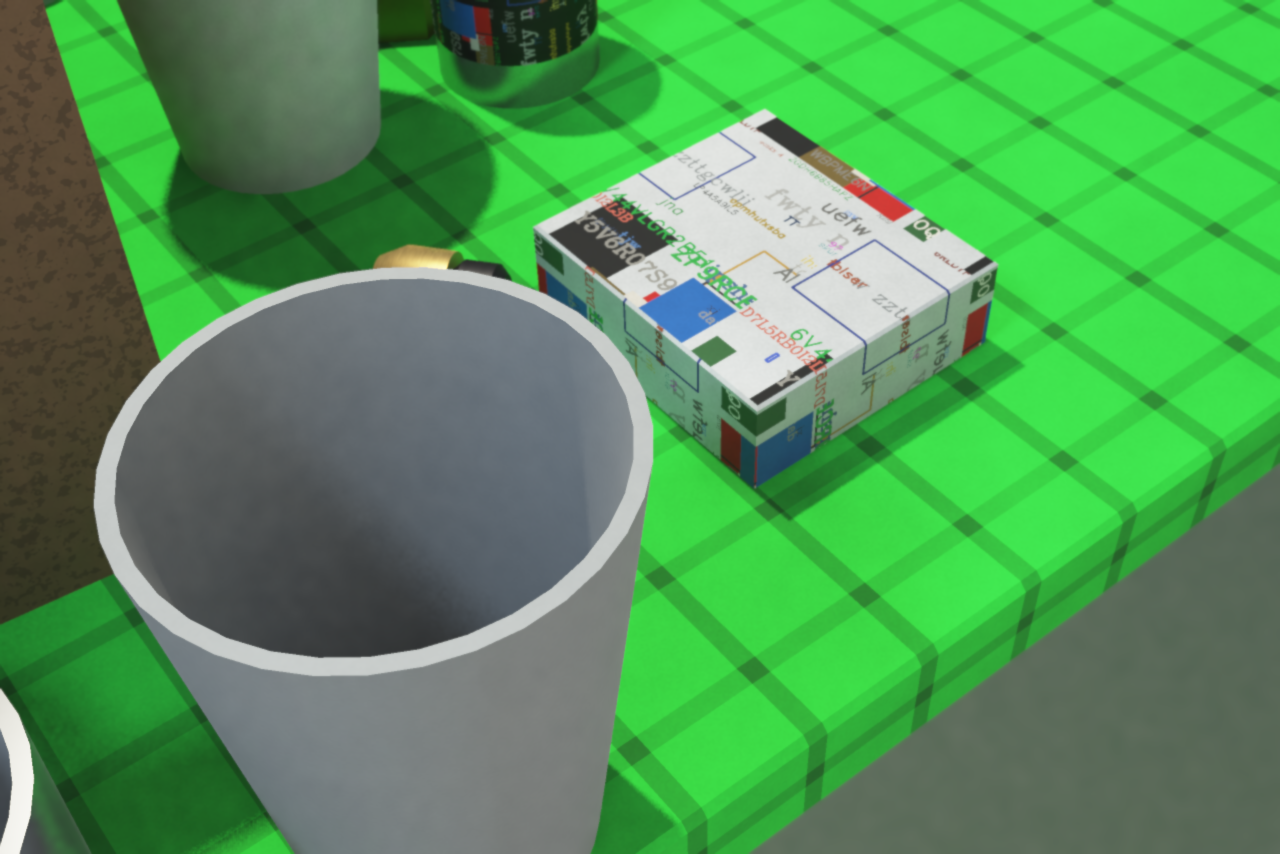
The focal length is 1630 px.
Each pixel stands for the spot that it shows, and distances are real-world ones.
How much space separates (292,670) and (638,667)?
0.450 feet

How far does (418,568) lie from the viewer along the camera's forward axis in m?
0.32

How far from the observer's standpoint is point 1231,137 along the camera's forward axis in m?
0.47

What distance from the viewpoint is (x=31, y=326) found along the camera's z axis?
31.7 centimetres

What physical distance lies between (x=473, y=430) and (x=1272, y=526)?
120.9cm

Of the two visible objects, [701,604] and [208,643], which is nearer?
[208,643]

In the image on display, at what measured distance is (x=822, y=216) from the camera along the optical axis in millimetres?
409

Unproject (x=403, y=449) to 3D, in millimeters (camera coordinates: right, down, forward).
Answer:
(-43, 4, 300)

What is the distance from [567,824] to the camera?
0.29 m

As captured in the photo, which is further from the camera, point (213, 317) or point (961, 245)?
point (213, 317)

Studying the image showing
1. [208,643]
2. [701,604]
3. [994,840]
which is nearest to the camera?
[208,643]

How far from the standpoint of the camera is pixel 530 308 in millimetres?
272

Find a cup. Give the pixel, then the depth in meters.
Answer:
[389, 537], 0.312 meters

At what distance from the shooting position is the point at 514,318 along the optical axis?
0.903 feet

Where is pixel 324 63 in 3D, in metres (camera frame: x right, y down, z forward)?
(-0.085, -0.098, 0.439)

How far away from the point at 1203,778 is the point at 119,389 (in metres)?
1.04

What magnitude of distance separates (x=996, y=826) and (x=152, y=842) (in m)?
0.95

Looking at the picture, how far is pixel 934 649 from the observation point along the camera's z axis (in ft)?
1.15
